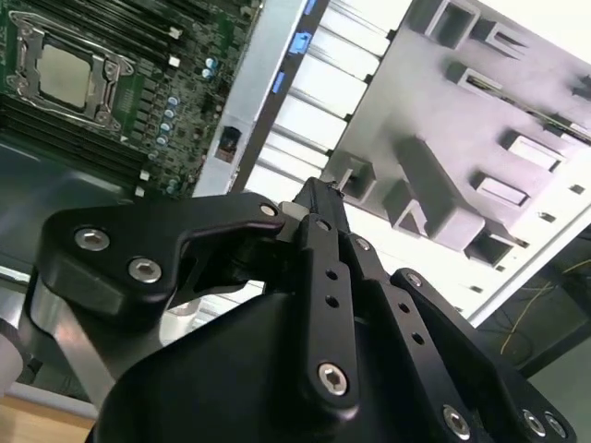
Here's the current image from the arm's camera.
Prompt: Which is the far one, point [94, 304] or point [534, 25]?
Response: point [534, 25]

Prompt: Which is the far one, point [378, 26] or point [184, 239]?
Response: point [378, 26]

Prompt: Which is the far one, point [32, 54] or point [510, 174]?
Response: point [510, 174]

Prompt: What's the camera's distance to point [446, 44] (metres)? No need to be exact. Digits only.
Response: 0.29

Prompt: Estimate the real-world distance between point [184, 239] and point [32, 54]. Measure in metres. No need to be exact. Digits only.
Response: 0.33

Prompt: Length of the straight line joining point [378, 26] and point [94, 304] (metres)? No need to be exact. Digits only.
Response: 0.32

